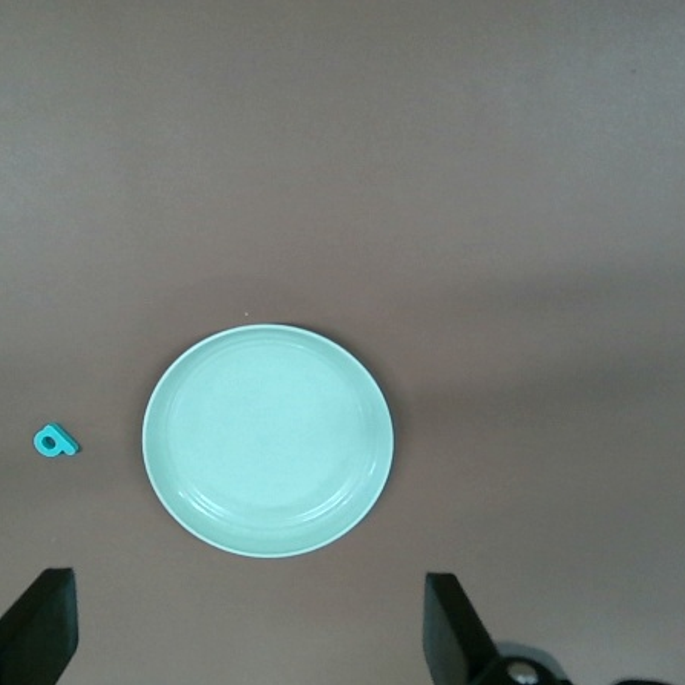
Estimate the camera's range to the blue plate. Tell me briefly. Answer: Maybe 0.490 m.
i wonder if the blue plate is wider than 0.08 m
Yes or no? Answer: Yes.
